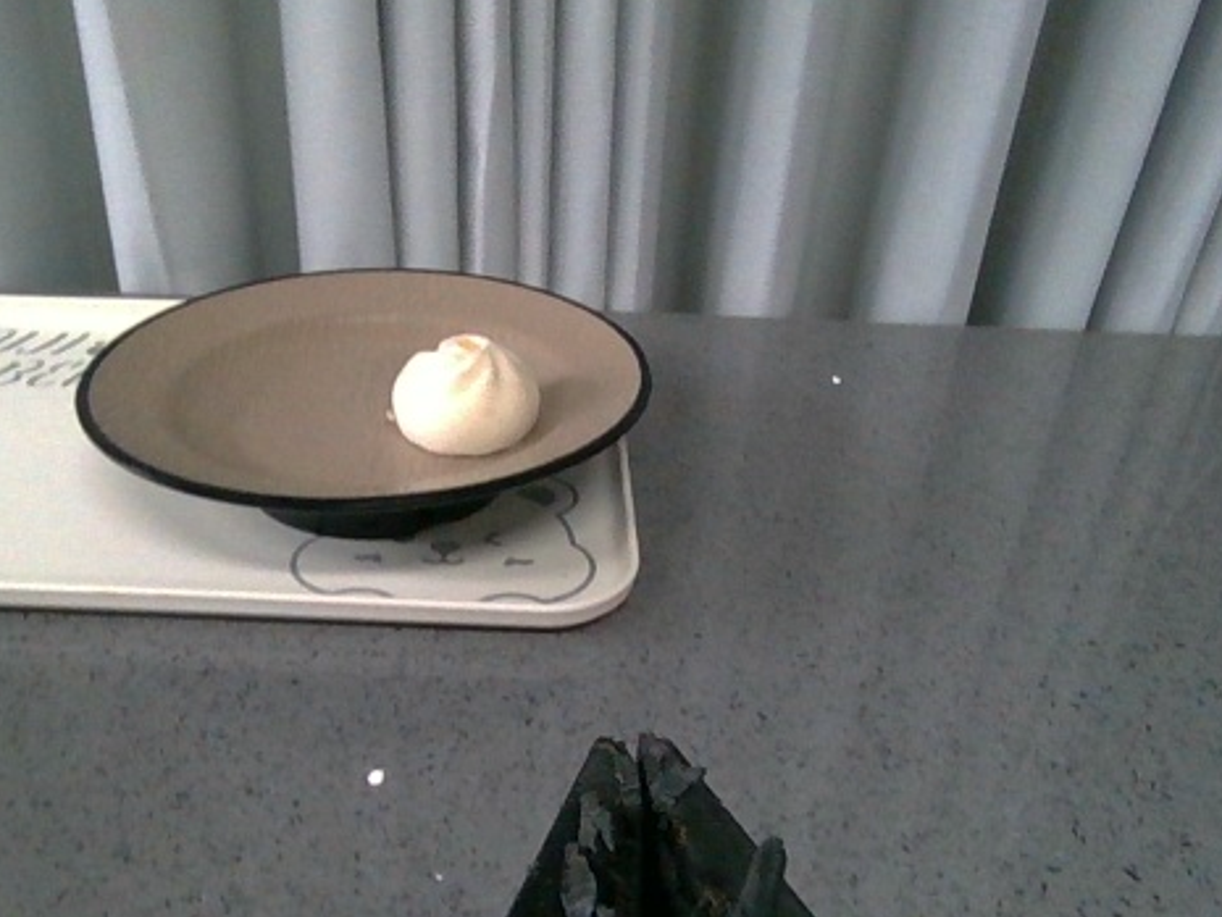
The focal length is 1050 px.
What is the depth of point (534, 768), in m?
0.309
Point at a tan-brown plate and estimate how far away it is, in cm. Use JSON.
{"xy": [245, 398], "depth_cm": 45.1}
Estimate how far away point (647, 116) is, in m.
0.570
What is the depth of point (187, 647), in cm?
35.2
